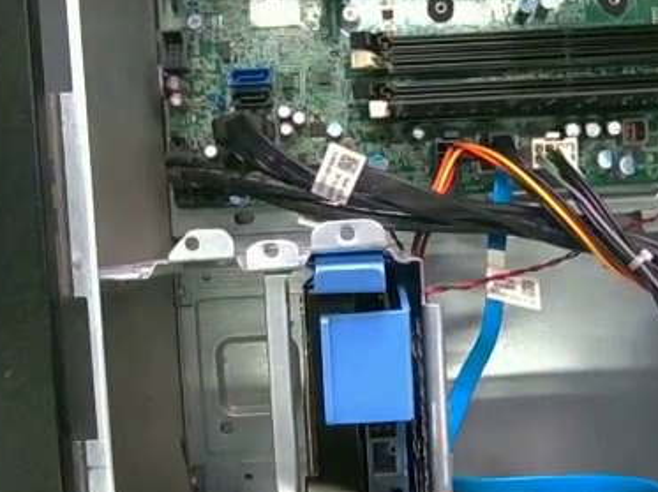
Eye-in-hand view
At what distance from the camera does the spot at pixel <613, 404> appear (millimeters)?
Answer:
about 320 millimeters
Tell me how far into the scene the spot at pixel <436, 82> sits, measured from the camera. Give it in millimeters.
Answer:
about 296 millimeters
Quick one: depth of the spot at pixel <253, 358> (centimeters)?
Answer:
about 32.3 centimeters
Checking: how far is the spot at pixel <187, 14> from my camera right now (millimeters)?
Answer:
about 305 millimeters
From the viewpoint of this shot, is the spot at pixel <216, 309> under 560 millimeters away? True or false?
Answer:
true
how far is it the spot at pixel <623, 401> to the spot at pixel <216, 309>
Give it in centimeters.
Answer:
about 19.5 centimeters
